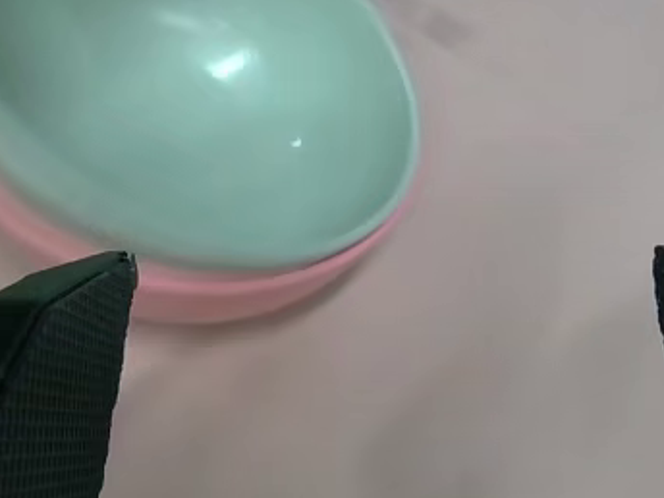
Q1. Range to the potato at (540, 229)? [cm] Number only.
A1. potato not visible

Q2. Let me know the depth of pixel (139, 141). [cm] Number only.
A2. 24.7

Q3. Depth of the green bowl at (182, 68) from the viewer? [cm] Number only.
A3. 26.2

